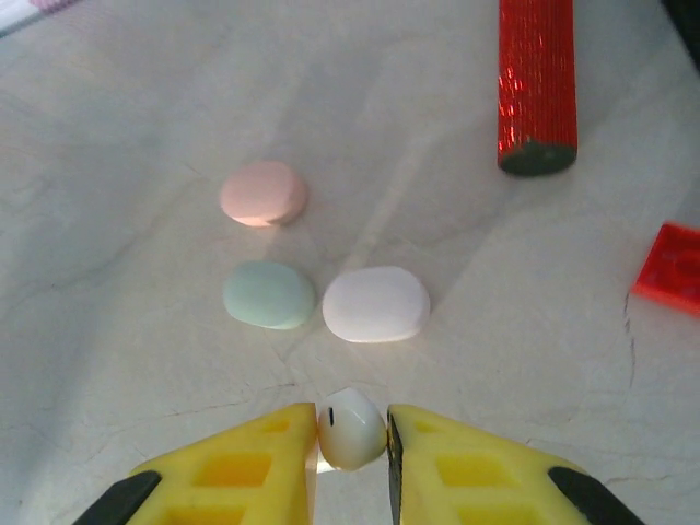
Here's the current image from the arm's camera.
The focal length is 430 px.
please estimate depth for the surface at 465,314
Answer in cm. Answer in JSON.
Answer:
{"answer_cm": 23.9}
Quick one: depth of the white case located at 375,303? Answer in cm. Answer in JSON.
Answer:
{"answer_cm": 23.4}
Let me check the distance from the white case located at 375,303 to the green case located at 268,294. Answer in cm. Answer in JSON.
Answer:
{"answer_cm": 7.1}
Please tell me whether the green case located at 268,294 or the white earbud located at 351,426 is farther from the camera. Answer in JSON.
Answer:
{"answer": "green case"}
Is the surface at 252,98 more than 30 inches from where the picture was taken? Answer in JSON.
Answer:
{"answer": false}
